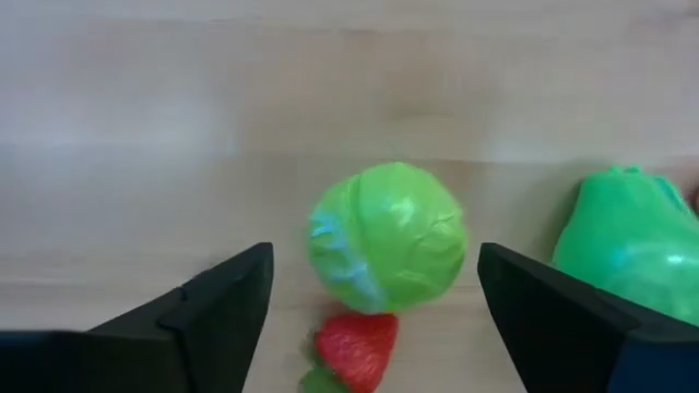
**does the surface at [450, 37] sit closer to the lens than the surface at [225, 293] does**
No.

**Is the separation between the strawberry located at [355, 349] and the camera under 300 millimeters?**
Yes.

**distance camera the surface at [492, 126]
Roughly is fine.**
132 millimeters.

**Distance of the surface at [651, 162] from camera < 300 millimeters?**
Yes.

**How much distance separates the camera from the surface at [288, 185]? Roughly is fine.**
137 millimeters.

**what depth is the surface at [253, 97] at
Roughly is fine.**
126 millimeters.

